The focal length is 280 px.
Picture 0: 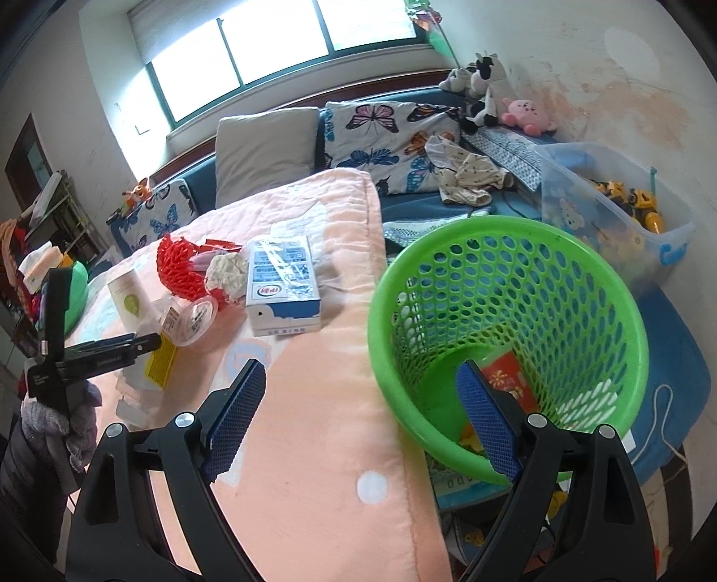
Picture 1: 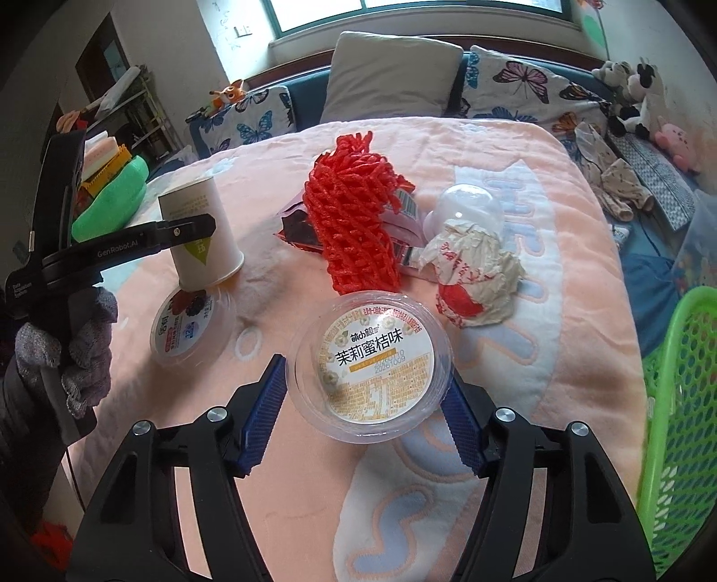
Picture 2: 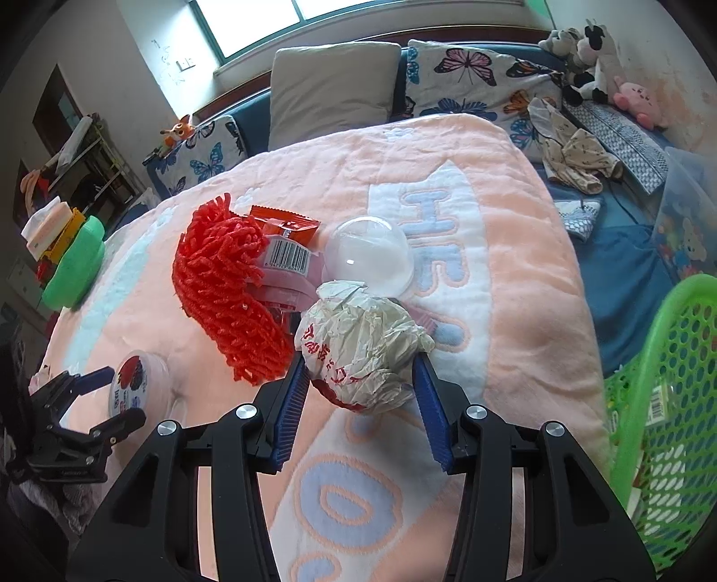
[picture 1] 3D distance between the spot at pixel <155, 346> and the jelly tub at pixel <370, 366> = 19.4 cm
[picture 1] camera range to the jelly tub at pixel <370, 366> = 11.6 cm
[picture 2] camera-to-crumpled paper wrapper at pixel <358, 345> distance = 10.2 cm
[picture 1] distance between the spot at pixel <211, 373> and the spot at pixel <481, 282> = 19.1 cm
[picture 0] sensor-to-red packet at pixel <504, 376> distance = 32.2 cm
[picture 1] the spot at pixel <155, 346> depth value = 18.6 cm
